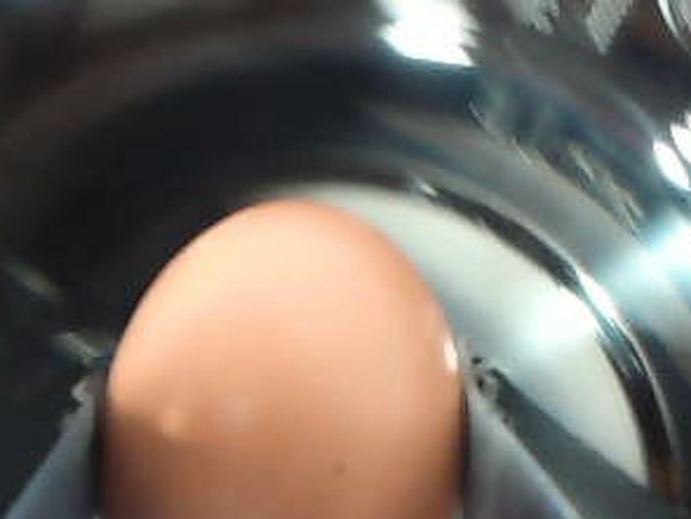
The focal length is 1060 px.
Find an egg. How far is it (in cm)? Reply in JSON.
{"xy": [283, 405], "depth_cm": 11.1}
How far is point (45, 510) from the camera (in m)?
0.101
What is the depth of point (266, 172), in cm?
24.0
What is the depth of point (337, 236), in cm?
12.8
